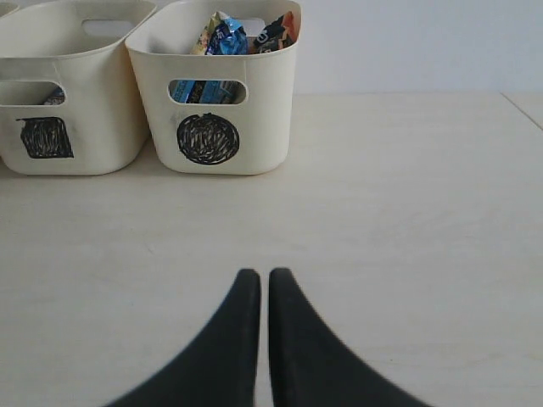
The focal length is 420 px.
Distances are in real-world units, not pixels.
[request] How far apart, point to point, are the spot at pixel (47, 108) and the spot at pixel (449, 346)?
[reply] They're about 418 mm apart.
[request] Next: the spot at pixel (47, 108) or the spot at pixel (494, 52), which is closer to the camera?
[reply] That would be the spot at pixel (47, 108).
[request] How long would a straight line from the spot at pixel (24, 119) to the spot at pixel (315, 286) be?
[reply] It comes to 336 mm.
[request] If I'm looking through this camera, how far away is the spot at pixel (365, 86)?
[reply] Depth: 665 mm.
